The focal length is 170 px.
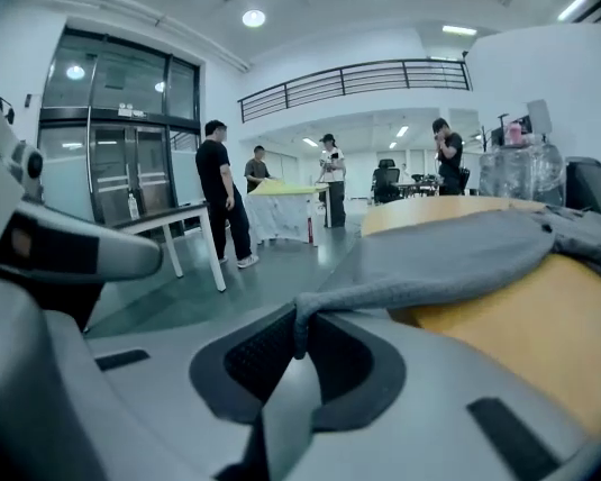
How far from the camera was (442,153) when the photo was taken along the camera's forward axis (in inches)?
59.37

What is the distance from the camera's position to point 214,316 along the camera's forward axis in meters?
1.13

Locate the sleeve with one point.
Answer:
[446,256]

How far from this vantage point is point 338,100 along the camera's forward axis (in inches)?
121.84

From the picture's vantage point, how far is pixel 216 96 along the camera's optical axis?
10.751ft

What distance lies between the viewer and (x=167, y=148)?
279.5cm

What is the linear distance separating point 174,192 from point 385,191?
14.712ft

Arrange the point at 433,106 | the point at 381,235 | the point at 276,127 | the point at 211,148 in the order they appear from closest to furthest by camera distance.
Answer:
the point at 381,235, the point at 211,148, the point at 433,106, the point at 276,127

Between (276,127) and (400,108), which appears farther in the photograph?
(276,127)

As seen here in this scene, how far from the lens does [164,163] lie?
112.00 inches

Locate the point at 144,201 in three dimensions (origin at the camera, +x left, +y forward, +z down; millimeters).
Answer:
(3116, 2619, -696)

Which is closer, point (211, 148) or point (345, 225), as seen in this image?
point (211, 148)

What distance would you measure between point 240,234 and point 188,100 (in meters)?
4.22

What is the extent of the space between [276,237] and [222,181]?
44.45 inches

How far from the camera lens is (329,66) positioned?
2.91 meters

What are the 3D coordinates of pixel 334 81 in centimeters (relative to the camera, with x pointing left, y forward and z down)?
(-81.4, 301.6, -378.0)

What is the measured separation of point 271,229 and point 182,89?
4338 millimetres

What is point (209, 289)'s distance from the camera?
1461 mm
